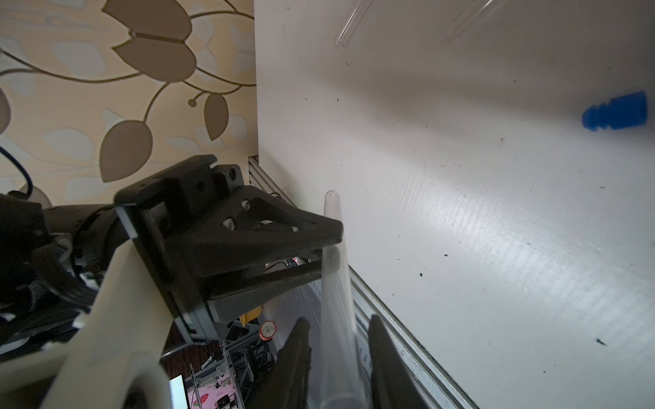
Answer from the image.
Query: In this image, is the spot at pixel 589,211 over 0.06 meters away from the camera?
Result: Yes.
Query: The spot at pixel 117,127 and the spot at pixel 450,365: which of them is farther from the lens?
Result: The spot at pixel 117,127.
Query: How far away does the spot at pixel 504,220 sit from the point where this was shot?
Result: 0.174 meters.
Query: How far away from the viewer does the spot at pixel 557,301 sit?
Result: 0.158 meters.
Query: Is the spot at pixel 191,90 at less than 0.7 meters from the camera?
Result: Yes.
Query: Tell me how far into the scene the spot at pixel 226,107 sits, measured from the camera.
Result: 0.573 meters.
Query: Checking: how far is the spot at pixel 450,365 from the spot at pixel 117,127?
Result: 0.687 meters.
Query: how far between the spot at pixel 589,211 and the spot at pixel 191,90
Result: 0.655 meters.
